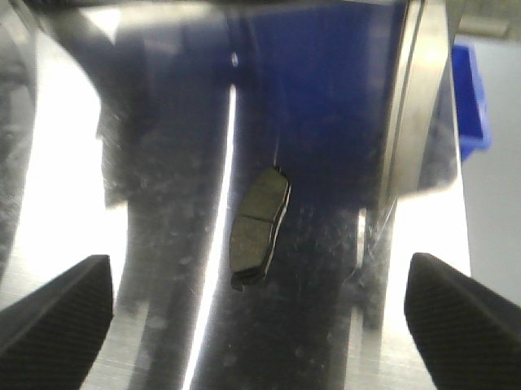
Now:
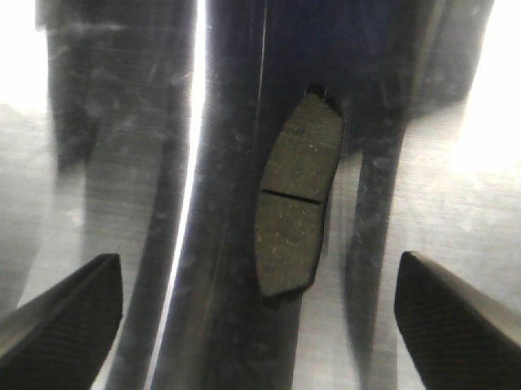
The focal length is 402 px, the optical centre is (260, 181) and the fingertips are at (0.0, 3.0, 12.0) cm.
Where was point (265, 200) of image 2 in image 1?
[239, 219]
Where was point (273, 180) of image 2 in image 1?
[244, 209]
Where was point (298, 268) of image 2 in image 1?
[254, 256]
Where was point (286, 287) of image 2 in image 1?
[246, 266]
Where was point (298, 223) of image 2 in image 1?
[257, 231]
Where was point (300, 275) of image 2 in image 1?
[256, 259]
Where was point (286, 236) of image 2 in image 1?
[249, 238]
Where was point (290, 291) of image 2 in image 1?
[248, 269]
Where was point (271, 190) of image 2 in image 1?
[242, 214]
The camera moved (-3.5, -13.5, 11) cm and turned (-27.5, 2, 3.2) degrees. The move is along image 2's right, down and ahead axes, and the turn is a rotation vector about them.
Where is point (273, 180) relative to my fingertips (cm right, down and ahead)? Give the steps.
Same point in image 1: (244, 209)
Lens distortion: small
Without the rotation = (244, 209) rotated by (27.5, -2, -3.2) degrees = (224, 7)
Shift in y = 7 - 180 = -173 px
Pixels from centre = 7 - 181 = -174 px
Depth = (focal length × move down - pixels from centre × move ahead) / shift = (402 × (-13.5) - (-174) × 11) / (-173) = (-5427 - (-1914)) / (-173) = -3513 / (-173) = 20.3 cm
Right of the camera = (x - centre x) × depth / focal length = (273 - 260) × 20.3 / 402 = 0.7 cm
Down from the camera = (y - centre y) × depth / focal length = (180 - 181) × 20.3 / 402 = -0.1 cm
Offset = (right, down, depth) - fingertips = (0.7, -0.1, 20.3) - (0.0, 3.0, 12.0) = (0.7, -3.1, 8.3) cm
Would closing now pinch that exact spot? no
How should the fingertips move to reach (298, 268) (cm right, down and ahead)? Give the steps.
Same point in image 1: (254, 256)
Lens distortion: small
Without the rotation = (254, 256) rotated by (27.5, -2, -3.2) degrees = (238, 59)
Shift in y = 59 - 268 = -209 px
Pixels from centre = 59 - 181 = -122 px
Depth = (focal length × move down - pixels from centre × move ahead) / shift = (402 × (-13.5) - (-122) × 11) / (-209) = (-5427 - (-1342)) / (-209) = -4085 / (-209) = 19.5 cm
Right of the camera = (x - centre x) × depth / focal length = (298 - 260) × 19.5 / 402 = 1.8 cm
Down from the camera = (y - centre y) × depth / focal length = (268 - 181) × 19.5 / 402 = 4.2 cm
Offset = (right, down, depth) - fingertips = (1.8, 4.2, 19.5) - (0.0, 3.0, 12.0) = (1.8, 1.2, 7.5) cm
Would closing now pinch that exact spot? no
